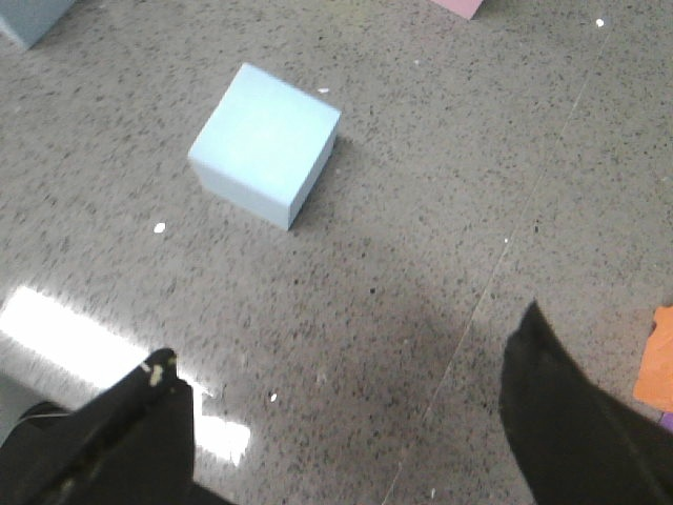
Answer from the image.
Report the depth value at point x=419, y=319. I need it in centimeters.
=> approx. 31.8 centimeters
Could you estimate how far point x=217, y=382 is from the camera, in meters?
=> approx. 0.296 meters
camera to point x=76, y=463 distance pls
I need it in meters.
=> approx. 0.072 meters
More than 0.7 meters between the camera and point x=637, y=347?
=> no
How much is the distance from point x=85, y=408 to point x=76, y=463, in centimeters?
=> approx. 1.7 centimeters
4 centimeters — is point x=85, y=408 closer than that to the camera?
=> no
